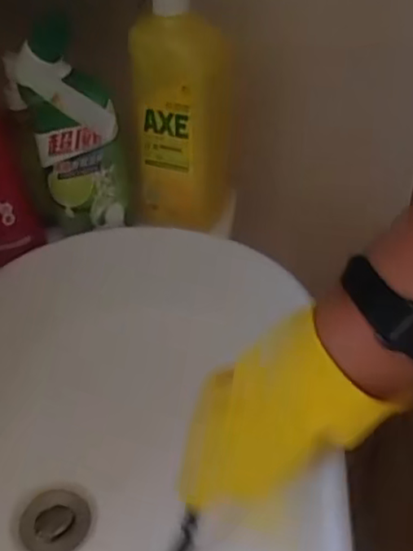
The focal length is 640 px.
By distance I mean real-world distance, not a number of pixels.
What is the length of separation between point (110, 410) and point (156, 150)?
259mm

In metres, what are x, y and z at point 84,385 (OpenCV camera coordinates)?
(-0.116, 0.105, 0.599)

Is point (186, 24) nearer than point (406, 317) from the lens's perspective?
No

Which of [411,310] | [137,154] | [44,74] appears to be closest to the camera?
[411,310]

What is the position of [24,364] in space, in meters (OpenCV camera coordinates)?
(-0.171, 0.083, 0.589)

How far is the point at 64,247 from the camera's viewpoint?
0.62 metres

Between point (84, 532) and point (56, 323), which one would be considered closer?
point (84, 532)

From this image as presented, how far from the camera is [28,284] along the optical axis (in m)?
0.60

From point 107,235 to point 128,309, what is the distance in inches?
3.01

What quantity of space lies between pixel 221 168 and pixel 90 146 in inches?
5.63

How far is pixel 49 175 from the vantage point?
2.048ft

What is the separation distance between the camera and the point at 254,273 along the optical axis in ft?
2.03

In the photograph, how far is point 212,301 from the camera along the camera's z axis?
624 mm

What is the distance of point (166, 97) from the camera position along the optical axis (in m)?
0.60

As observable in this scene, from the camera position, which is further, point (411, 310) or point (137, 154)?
point (137, 154)

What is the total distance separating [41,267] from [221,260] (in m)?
0.17

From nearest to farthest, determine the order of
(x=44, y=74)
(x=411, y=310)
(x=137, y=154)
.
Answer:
1. (x=411, y=310)
2. (x=44, y=74)
3. (x=137, y=154)

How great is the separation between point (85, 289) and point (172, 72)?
21.9cm

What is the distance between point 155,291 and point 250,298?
92 millimetres

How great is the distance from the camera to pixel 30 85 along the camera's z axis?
1.765 feet

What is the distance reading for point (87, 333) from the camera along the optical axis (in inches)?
24.16

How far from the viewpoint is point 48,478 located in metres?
0.56

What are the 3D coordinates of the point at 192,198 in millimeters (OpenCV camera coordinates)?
(-15, -79, 659)
